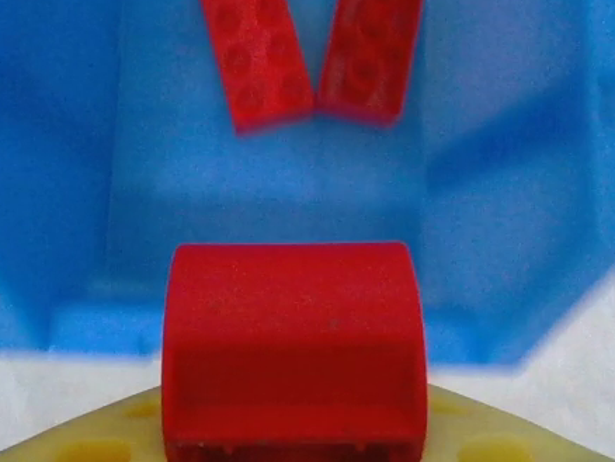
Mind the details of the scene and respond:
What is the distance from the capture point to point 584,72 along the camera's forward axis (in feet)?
0.403

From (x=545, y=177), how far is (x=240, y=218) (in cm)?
11.7

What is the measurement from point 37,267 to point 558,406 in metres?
0.202

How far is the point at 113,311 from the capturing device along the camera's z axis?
0.516ft

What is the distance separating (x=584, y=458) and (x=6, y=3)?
14.1cm

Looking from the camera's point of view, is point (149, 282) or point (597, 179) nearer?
point (597, 179)

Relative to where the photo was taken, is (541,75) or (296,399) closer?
(296,399)

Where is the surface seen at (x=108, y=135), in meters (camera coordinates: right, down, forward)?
(-0.076, -0.037, 0.206)

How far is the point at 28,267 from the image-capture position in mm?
141

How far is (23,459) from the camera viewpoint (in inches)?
2.58

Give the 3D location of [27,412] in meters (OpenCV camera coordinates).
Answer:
(-0.107, 0.069, 0.208)

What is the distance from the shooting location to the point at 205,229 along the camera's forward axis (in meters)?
0.217

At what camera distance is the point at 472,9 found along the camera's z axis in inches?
7.24

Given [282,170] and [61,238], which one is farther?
[282,170]

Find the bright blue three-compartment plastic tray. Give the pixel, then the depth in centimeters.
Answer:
(6, 149), 12.6 centimeters

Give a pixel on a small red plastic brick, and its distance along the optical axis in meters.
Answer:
(295, 344), 0.066 meters

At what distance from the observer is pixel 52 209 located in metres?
0.156

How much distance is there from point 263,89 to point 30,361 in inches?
5.42

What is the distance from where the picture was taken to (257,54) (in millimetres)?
202
